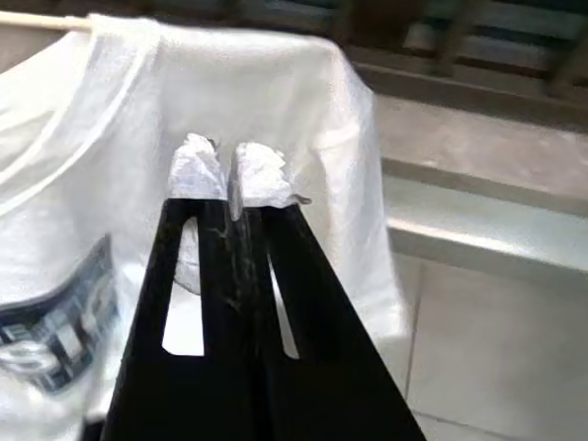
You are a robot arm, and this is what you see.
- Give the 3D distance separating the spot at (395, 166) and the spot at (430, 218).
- about 17.7 centimetres
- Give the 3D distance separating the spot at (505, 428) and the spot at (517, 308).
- about 17.7 centimetres
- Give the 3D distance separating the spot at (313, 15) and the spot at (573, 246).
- about 47.5 centimetres
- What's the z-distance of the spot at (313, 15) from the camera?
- about 83.9 centimetres
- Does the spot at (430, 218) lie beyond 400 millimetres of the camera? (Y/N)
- Y
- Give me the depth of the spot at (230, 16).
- about 79.5 centimetres
